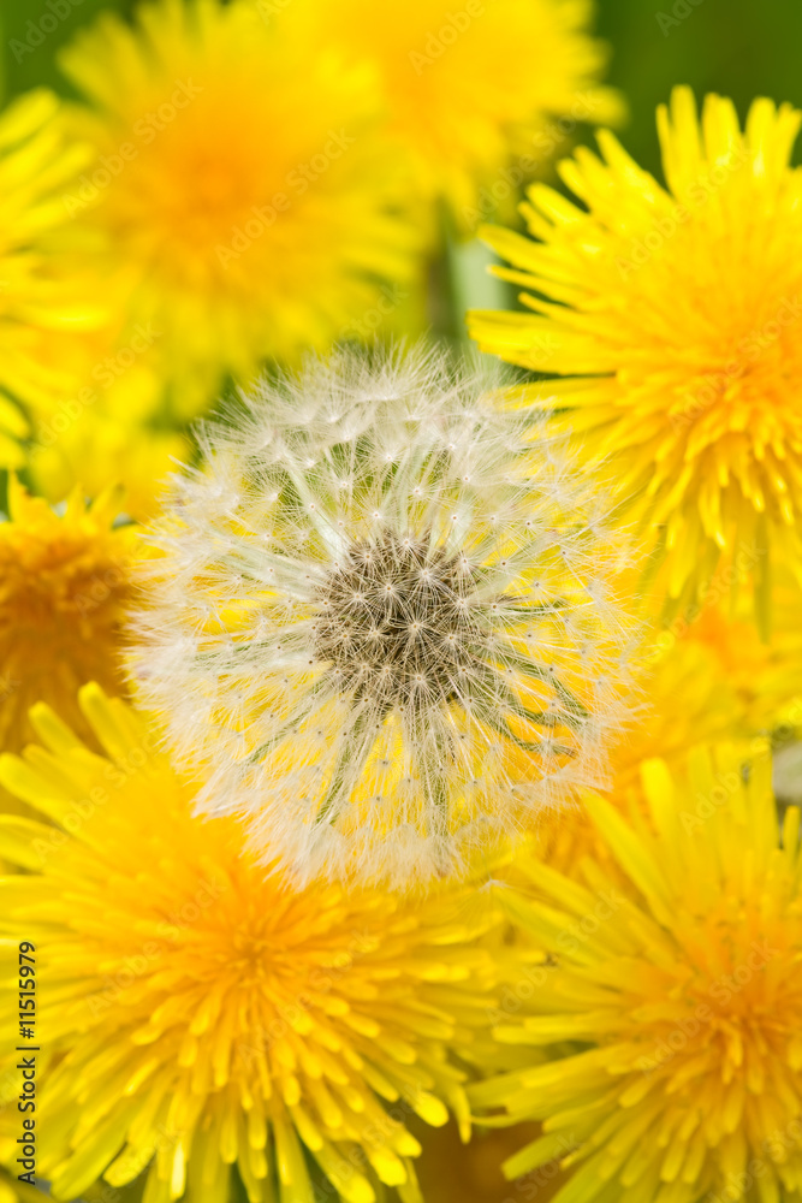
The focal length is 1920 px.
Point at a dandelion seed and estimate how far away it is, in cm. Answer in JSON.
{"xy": [386, 622], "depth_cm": 15.8}
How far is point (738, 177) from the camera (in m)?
0.177
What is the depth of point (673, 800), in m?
0.168
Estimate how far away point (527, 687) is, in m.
0.160
